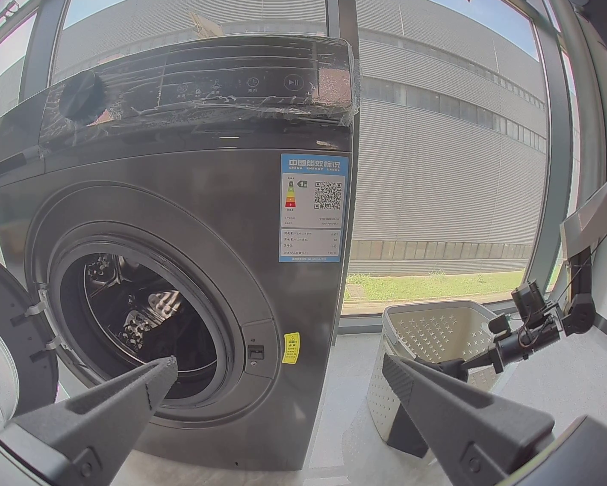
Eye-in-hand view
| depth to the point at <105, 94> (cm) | 15.4 |
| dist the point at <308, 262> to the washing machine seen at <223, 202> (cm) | 10.9 |
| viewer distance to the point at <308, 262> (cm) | 24.0 |
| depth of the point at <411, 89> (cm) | 78.1 |
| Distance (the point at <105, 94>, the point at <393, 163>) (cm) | 92.3 |
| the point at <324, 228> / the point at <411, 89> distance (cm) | 94.3 |
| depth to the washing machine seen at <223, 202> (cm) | 21.0 |
